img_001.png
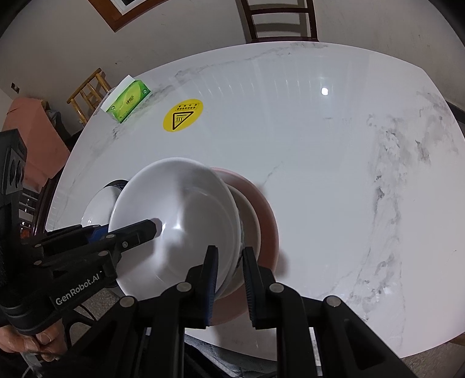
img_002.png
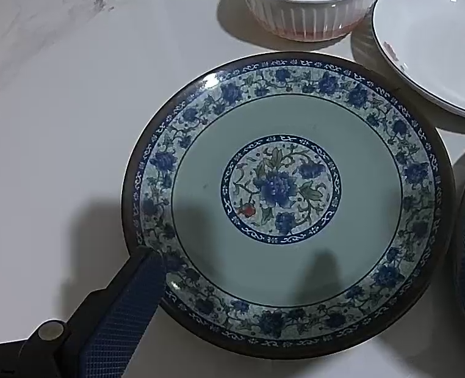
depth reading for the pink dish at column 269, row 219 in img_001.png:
0.147 m
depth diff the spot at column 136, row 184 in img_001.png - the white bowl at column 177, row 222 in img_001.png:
-0.026 m
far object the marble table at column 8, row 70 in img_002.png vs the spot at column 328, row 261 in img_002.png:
the marble table at column 8, row 70 in img_002.png
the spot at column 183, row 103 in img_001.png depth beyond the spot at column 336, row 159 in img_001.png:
0.156 m
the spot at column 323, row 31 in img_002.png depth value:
0.244 m
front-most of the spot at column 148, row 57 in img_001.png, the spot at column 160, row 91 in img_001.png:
the spot at column 160, row 91 in img_001.png
